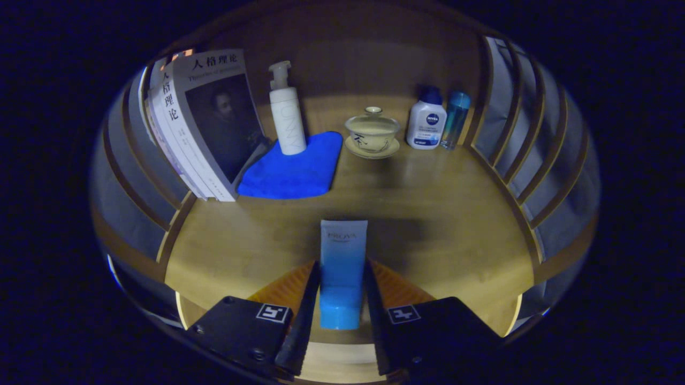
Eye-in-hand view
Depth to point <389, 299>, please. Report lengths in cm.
Depth: 7.4 cm.
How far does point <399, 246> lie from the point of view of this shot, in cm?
Its depth is about 15.5 cm.
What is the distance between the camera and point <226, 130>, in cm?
I'd estimate 18.0 cm.
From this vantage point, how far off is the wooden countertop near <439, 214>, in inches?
The depth is 7.0 in.
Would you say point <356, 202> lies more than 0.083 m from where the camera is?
yes
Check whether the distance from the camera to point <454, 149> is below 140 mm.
no
